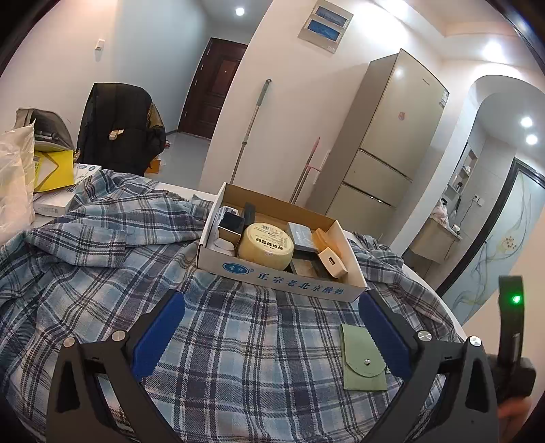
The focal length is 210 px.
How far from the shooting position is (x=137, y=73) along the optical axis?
4.868 ft

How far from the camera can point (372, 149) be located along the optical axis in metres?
1.145

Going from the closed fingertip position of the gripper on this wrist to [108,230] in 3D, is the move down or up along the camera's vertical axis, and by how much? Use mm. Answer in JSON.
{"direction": "up", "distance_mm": 34}

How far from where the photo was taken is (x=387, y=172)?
122.3 cm

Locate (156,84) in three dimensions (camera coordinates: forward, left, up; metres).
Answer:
(2.030, 1.595, 2.007)

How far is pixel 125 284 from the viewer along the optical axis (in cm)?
17.7

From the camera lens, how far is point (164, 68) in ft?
6.475

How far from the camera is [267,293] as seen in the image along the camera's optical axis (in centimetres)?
24.9

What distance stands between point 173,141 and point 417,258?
4.174 meters

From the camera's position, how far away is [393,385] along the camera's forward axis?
7.03 inches

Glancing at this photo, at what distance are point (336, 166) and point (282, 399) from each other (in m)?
1.488

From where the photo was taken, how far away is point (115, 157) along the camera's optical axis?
0.986 metres

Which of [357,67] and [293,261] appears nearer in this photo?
[293,261]

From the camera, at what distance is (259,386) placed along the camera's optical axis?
5.90 inches

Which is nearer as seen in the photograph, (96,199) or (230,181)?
(96,199)

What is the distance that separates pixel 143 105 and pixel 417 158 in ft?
6.095

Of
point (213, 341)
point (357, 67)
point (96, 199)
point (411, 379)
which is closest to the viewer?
point (411, 379)

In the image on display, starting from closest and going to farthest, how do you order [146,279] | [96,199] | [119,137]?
[146,279], [96,199], [119,137]

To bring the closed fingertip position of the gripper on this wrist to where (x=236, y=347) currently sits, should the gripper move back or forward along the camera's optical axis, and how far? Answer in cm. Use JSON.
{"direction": "forward", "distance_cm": 4.7}

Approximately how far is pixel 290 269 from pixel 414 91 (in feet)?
4.751

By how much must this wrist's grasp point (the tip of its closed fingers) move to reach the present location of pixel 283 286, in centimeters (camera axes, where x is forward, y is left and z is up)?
(12.9, -1.4, -3.6)

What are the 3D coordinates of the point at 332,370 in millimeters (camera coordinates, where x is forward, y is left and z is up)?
(187, -67, -156)

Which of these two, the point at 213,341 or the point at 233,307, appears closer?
the point at 213,341

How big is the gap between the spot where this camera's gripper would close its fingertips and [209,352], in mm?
102

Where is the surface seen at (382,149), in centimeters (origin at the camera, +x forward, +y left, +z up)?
(113.8, -70.2, 51.6)

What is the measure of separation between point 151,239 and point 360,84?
1812 mm

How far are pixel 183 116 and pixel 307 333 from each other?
448.7 centimetres
